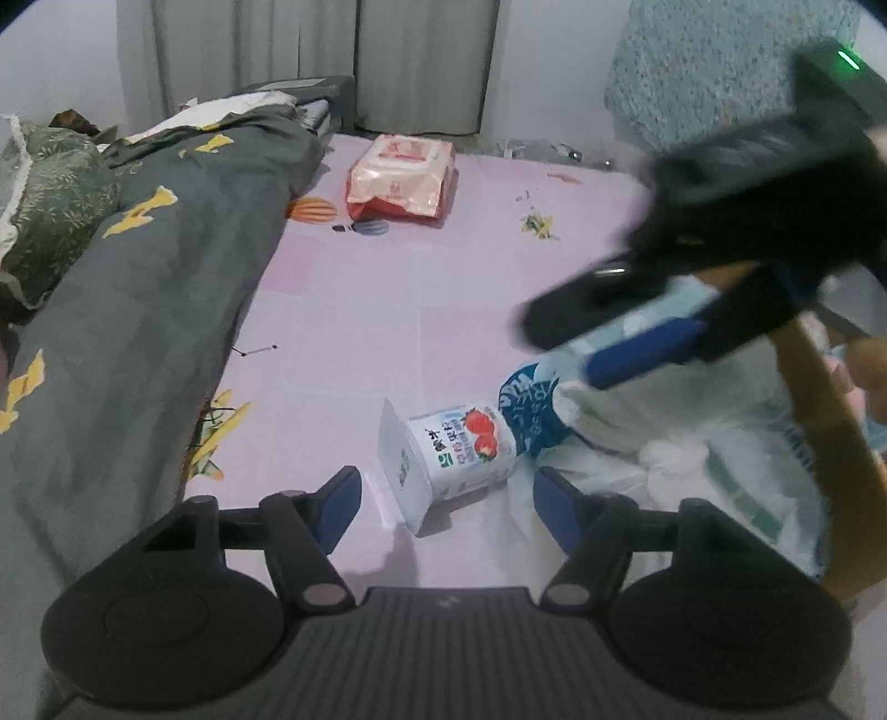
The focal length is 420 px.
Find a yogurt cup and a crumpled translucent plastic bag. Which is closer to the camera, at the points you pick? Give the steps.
Yogurt cup: at (452, 457), depth ≈ 19.8 cm
Crumpled translucent plastic bag: at (693, 443), depth ≈ 16.8 cm
Compare the depths: 16.8 < 19.8
Closer to the camera: crumpled translucent plastic bag
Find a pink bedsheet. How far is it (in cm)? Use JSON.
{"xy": [361, 310], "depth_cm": 32.4}
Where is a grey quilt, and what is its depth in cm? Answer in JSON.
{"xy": [139, 310], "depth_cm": 22.3}
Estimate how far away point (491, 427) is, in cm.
21.6
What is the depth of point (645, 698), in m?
0.036
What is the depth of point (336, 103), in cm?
144.9
